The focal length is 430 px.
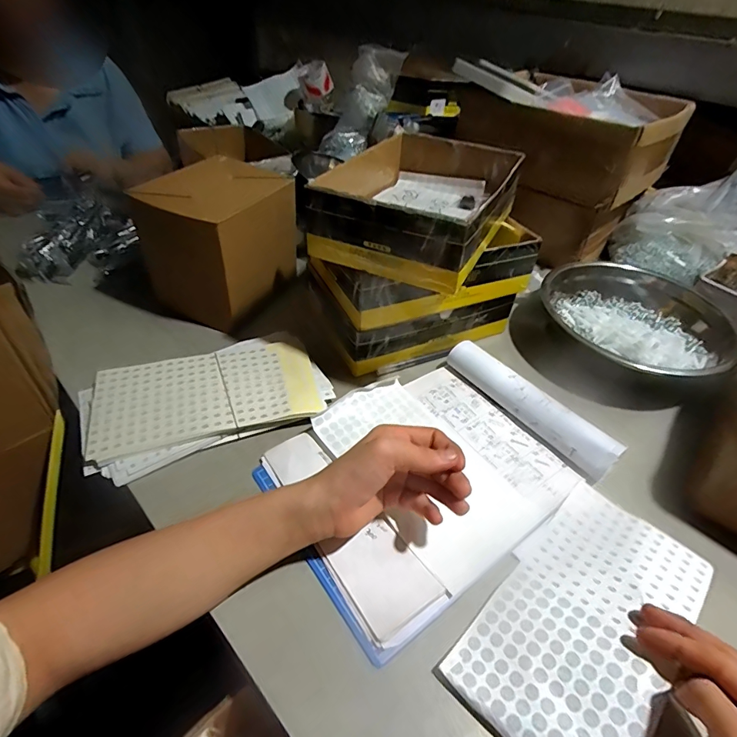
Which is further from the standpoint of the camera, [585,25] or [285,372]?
[585,25]

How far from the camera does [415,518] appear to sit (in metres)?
0.402

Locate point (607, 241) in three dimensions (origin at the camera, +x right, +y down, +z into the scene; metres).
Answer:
(0.438, -0.232, 0.797)

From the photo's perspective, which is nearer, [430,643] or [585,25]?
[430,643]

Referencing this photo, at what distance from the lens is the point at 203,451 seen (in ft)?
1.475

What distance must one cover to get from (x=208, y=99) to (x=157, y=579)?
1380 mm

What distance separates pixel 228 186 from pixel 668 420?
63.4 centimetres

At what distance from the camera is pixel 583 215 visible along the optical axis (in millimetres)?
718

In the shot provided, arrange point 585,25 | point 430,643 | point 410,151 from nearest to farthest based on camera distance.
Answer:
point 430,643 < point 410,151 < point 585,25

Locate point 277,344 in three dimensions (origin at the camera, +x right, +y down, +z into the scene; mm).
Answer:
(-115, -31, 548)

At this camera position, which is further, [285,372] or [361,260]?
[285,372]

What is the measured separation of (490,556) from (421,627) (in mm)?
88

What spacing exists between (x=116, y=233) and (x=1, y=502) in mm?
391

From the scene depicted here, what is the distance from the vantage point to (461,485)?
35.2 cm

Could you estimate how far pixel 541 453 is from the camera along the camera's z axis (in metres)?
0.468

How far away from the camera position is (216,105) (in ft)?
4.232

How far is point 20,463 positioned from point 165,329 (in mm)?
225

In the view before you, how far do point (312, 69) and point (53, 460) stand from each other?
1070 millimetres

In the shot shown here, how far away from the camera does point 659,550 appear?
0.385 meters

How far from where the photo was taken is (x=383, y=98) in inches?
36.32

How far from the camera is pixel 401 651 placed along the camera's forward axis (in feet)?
1.111

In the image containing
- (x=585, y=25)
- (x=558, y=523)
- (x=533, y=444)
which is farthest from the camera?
(x=585, y=25)

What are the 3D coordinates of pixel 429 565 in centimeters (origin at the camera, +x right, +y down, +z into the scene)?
(5.3, 17.1, 37.7)
